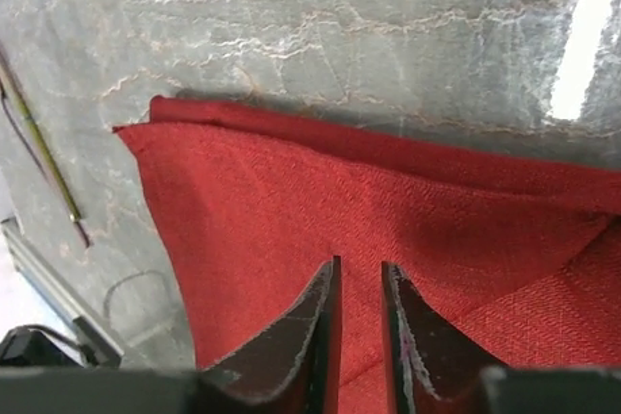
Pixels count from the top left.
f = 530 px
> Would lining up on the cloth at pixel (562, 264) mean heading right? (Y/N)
Y
